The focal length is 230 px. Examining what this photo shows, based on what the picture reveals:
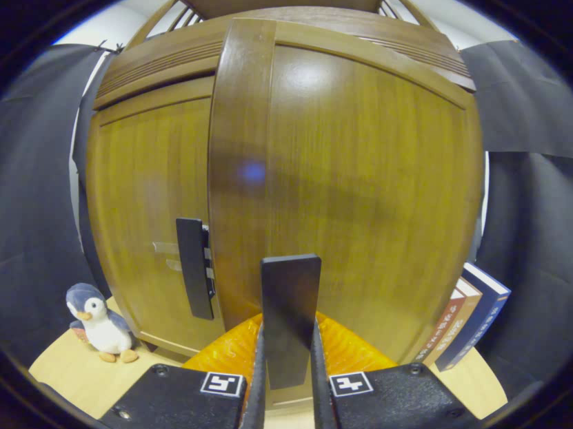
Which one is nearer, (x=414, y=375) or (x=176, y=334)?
(x=414, y=375)

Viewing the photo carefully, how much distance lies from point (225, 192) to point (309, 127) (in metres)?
0.066

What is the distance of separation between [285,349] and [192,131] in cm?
25.2

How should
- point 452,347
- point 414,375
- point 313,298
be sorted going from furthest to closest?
point 452,347 > point 313,298 > point 414,375

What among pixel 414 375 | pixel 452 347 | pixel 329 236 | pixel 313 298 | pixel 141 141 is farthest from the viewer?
pixel 452 347

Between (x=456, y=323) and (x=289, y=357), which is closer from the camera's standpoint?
(x=289, y=357)

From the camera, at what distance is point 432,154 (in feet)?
0.448

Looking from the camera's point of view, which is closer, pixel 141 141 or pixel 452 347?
pixel 141 141

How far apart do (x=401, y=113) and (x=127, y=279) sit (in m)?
0.428

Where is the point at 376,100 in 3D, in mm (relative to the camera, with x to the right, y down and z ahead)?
(60, -89, 121)

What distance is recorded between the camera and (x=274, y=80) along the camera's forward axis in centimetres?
11.2

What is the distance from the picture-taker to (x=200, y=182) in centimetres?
23.0

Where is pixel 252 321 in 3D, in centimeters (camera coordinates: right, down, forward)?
(-2.1, 7.4, 11.9)

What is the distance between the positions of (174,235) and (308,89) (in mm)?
233

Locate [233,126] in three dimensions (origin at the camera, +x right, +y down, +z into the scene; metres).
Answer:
(-0.030, -0.057, 0.113)

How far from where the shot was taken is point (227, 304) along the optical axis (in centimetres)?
13.3

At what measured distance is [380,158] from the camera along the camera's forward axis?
0.133m

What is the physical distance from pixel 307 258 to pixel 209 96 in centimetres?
22.7

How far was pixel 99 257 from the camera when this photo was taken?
27.7 centimetres

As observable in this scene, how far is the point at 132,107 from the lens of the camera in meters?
0.212

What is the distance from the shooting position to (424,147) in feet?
0.440

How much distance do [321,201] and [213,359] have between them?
4.60 inches

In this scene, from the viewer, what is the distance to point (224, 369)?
0.225 ft
